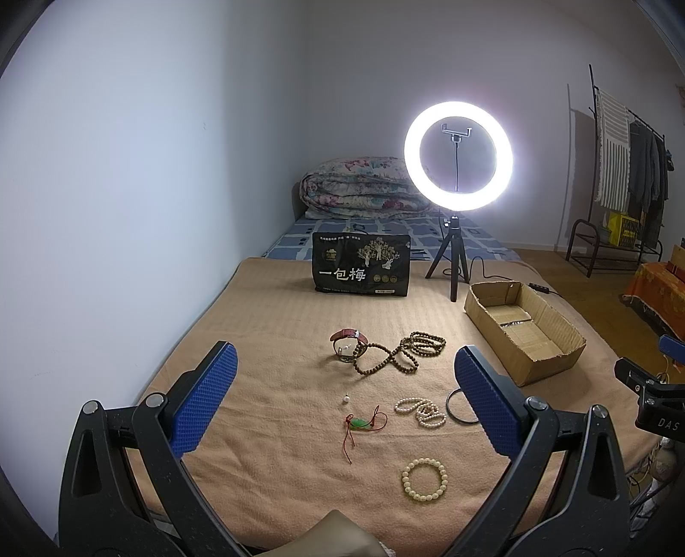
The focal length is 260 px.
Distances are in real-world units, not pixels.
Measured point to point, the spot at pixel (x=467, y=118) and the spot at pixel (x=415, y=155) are sixteen centimetres apart.
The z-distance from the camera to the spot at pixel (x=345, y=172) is one hundred twenty-seven centimetres.
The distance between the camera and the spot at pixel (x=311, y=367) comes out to forty-two centimetres.
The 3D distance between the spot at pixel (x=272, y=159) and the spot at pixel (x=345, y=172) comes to forty-one centimetres.
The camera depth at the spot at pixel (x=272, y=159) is one hundred centimetres.
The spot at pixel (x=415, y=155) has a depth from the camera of fifty-five centimetres.
